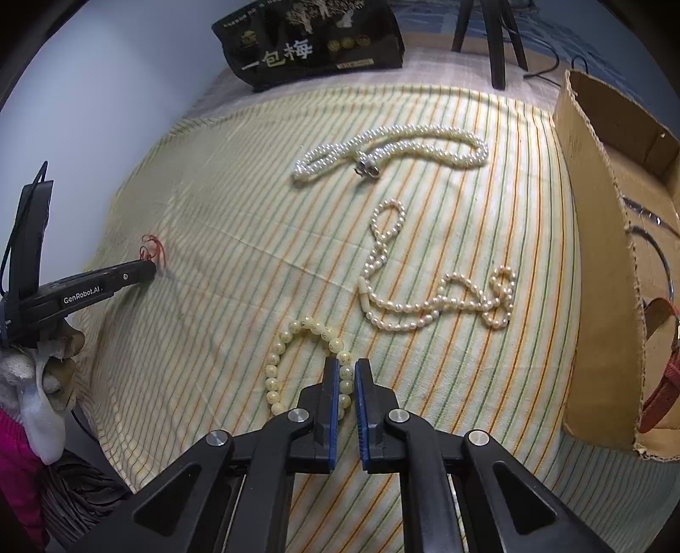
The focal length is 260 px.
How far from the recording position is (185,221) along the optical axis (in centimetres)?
21.6

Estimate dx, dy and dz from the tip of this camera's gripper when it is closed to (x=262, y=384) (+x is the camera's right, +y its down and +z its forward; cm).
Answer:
(-4.8, 1.6, 1.4)

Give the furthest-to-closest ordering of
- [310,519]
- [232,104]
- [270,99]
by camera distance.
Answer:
[232,104] > [270,99] > [310,519]

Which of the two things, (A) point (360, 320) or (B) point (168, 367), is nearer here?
(A) point (360, 320)

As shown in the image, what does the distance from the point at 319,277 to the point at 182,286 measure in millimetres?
125

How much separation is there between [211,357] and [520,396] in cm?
18.8

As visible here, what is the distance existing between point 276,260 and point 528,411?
17.3 centimetres

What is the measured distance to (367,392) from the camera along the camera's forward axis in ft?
0.294

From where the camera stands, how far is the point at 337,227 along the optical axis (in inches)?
6.34

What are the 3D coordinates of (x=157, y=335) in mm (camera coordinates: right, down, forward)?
(-160, 35, 184)

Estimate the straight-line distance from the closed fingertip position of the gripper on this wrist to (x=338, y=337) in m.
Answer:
0.017

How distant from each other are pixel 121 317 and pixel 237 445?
0.259 m

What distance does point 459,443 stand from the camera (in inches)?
2.59

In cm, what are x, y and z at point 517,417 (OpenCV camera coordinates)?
(8.7, 6.0, 9.8)

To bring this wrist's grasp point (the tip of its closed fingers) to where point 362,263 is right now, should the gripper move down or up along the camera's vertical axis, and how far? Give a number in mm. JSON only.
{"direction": "up", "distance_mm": 54}

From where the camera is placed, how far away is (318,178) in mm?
181

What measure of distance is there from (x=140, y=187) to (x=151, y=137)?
15.0 centimetres

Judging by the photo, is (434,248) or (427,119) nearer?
(434,248)

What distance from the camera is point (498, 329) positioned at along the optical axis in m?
0.115

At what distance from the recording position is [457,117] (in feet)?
0.544

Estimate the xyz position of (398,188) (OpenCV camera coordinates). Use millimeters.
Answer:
(36, -70, 158)

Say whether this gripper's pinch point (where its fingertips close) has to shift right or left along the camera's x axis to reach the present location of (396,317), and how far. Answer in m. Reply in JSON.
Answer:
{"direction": "right", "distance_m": 0.027}

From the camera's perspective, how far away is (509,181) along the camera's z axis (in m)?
0.137

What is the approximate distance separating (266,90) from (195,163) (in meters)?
0.157

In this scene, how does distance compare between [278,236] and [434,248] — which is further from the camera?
[278,236]

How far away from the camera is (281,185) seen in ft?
0.626

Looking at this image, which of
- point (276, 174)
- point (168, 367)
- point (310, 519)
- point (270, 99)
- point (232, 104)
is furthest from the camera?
point (232, 104)
